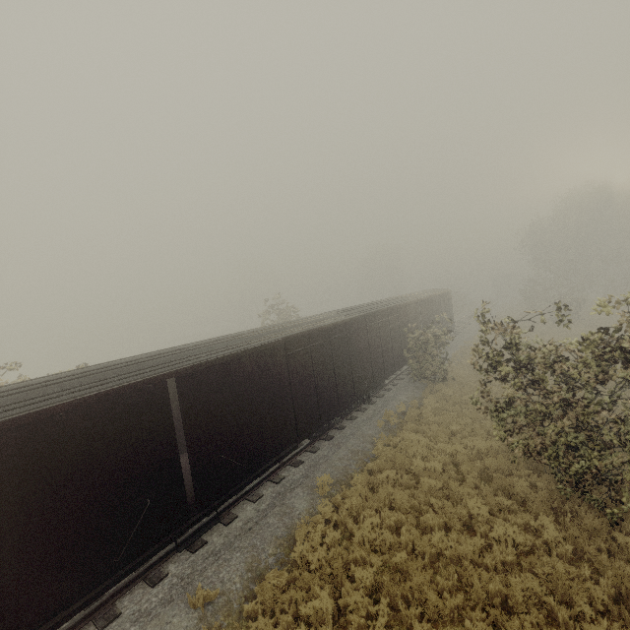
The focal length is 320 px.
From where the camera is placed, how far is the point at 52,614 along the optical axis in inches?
209

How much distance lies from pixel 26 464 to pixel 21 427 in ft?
1.99

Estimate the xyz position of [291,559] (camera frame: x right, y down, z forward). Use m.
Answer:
(-0.58, 6.18, 7.96)

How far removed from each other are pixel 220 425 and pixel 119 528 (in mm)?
2763

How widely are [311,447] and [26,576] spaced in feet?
28.6

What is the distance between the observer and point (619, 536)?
7016 mm

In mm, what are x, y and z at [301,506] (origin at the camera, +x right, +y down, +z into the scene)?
(-398, 5731, 9430)

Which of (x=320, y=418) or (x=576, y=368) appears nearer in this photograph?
(x=576, y=368)

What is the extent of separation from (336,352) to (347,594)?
7.50m

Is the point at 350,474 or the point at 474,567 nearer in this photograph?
the point at 474,567

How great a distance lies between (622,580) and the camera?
234 inches

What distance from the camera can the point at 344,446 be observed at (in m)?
12.6

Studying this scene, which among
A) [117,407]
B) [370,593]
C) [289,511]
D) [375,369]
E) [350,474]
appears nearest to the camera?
[117,407]

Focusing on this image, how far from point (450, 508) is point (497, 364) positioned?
4.02 m

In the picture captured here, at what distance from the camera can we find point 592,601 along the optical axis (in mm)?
5969

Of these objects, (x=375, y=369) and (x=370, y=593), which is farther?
(x=375, y=369)

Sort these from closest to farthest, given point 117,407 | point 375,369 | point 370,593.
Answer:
point 117,407
point 370,593
point 375,369

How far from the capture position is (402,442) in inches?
499

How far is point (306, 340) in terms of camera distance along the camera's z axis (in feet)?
37.2

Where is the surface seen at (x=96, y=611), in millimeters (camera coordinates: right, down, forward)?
(-4570, 6220, 6602)

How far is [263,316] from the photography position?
95.8 feet

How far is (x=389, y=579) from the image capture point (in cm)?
709
